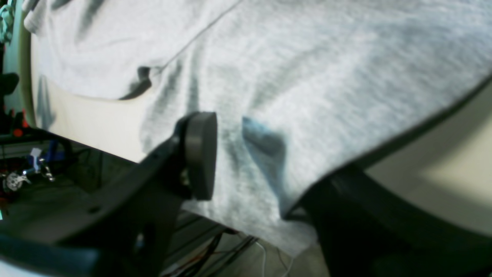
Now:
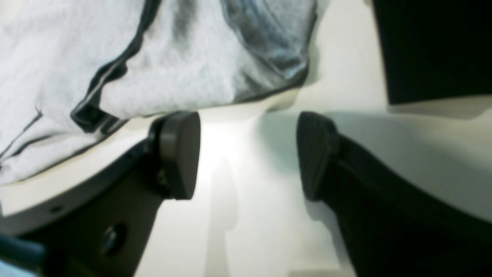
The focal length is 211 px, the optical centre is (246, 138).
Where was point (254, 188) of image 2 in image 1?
out of view
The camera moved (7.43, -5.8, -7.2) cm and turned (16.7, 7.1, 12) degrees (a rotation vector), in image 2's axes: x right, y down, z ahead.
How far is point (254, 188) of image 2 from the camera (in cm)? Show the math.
Match in image 1: out of view, so can't triangulate
Estimated depth ≈ 15.1 cm
